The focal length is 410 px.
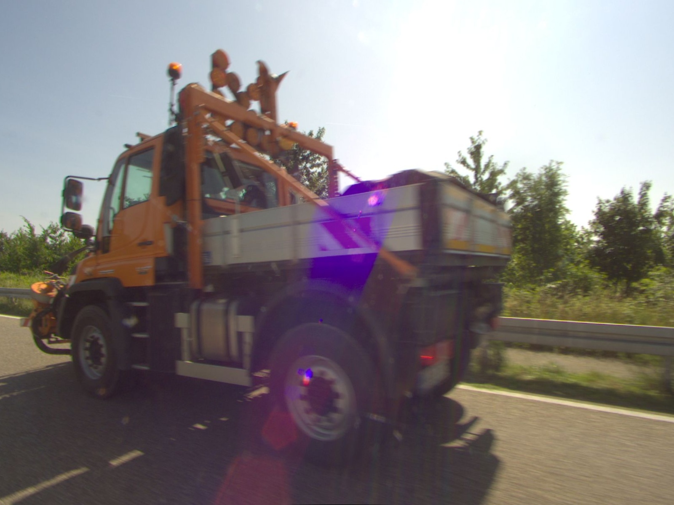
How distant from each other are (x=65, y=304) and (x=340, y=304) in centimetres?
366

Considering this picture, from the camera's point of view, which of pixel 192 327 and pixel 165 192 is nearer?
pixel 192 327

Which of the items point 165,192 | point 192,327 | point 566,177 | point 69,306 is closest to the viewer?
point 192,327

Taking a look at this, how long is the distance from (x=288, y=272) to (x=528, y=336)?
3.47m

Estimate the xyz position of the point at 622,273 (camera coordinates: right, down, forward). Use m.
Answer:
(8.85, 0.62, 12.79)

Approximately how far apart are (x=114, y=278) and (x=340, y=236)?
9.92 feet

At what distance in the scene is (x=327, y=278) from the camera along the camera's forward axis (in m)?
3.70

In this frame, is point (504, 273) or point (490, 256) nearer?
point (490, 256)

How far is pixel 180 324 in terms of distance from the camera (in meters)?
3.85

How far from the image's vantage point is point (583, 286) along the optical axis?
35.1 ft

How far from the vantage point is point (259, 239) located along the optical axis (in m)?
3.34

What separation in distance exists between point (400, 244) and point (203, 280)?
1870mm

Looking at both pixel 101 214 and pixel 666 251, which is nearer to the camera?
pixel 101 214

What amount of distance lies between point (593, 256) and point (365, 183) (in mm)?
10695

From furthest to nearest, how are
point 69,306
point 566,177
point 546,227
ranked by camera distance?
point 546,227 → point 566,177 → point 69,306

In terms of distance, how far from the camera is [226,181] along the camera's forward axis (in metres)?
4.51

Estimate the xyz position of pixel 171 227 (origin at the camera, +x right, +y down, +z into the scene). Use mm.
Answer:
(-1607, -230, 4015)

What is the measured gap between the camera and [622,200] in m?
12.6

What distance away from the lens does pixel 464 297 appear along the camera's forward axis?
3705 mm

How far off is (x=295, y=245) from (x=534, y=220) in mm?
10746

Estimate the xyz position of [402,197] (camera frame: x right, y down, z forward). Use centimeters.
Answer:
(42, -34, 266)

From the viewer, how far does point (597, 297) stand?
8.74 metres

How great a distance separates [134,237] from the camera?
14.5 ft
